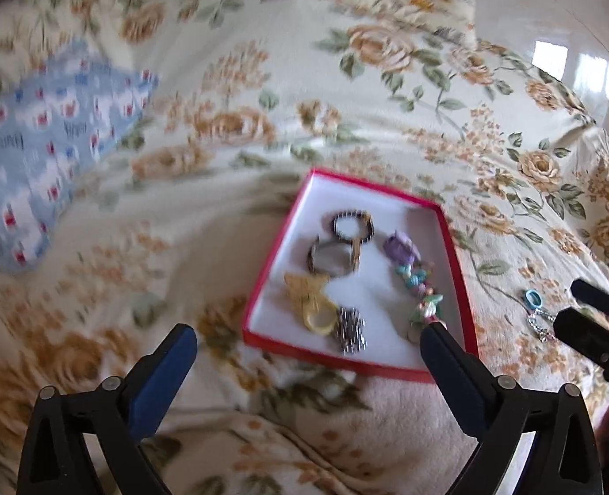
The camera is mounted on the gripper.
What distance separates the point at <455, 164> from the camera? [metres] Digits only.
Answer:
0.570
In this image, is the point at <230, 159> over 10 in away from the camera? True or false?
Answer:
true
